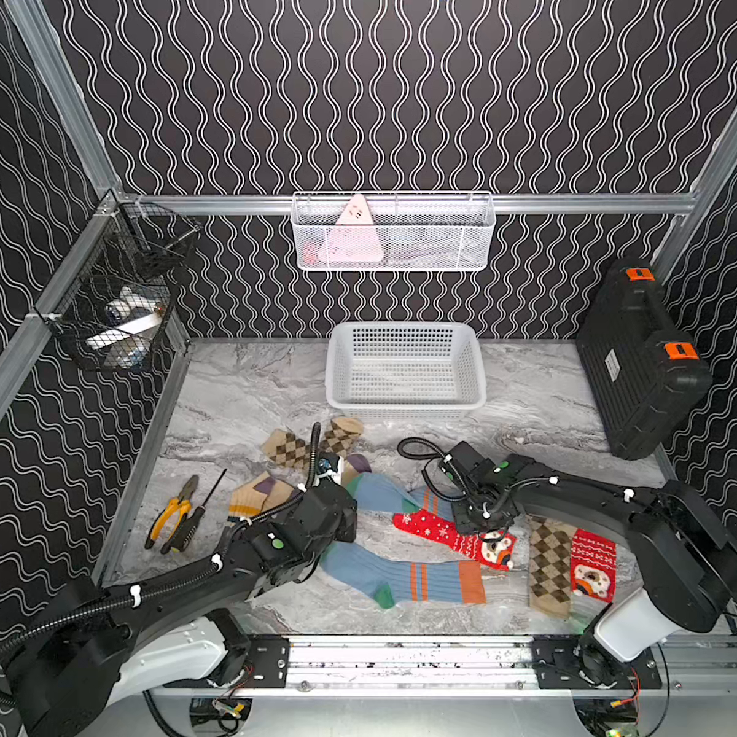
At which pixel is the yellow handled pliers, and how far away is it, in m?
(166, 525), 0.910 m
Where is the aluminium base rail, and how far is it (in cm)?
(280, 669), 74.7 cm
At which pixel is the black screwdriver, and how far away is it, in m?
(185, 533), 0.878 m
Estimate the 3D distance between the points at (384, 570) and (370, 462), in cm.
23.3
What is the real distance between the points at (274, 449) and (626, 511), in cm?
71.2
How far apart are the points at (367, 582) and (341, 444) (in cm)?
29.3
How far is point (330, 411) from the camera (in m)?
1.082
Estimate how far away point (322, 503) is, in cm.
62.7
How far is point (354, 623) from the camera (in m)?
0.804
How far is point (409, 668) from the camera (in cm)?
76.0
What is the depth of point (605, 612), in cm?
68.0
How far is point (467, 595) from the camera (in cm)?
82.2
